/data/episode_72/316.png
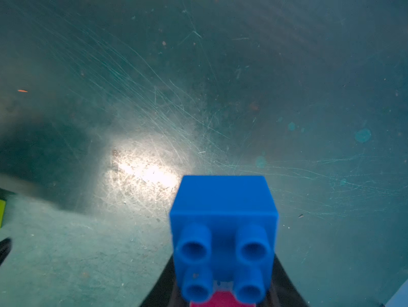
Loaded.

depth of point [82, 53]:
0.138 meters.
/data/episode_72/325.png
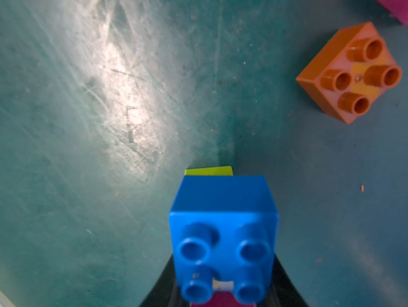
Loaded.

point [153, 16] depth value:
0.084 meters.
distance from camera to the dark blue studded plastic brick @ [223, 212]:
0.061 meters.
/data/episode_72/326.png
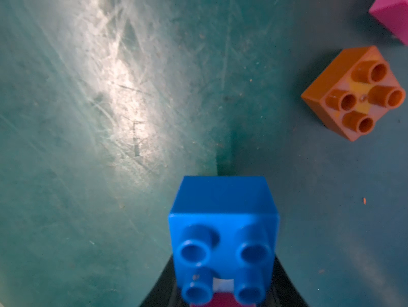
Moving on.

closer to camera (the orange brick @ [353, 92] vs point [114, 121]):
The orange brick @ [353, 92].
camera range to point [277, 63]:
0.088 meters.
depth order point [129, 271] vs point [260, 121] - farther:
Point [129, 271].
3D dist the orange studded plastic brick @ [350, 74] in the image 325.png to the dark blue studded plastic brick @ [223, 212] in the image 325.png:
0.081 meters.
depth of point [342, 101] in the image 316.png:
0.162 meters.
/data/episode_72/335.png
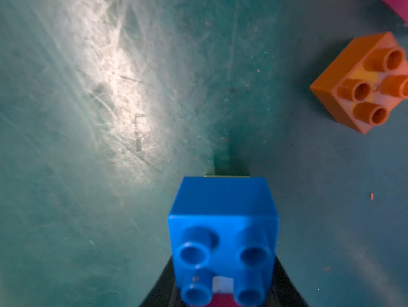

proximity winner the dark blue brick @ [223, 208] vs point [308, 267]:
The dark blue brick @ [223, 208].
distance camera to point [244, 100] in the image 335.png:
0.093 meters.
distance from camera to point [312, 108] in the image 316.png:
0.162 meters.
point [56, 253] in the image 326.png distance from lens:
0.142 meters.
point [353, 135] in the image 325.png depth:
0.106 meters.
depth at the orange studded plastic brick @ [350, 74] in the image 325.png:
0.072 meters.
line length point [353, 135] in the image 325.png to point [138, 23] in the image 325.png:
0.142 meters.
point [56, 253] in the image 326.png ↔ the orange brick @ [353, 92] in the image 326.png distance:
0.216 meters.
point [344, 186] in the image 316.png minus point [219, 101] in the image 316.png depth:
0.040 meters.
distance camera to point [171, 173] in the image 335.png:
0.111 meters.
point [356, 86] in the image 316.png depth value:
0.158 meters.
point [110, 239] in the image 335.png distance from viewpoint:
0.131 meters.
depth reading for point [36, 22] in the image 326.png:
0.085 meters.
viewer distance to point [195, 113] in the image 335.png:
0.096 meters.
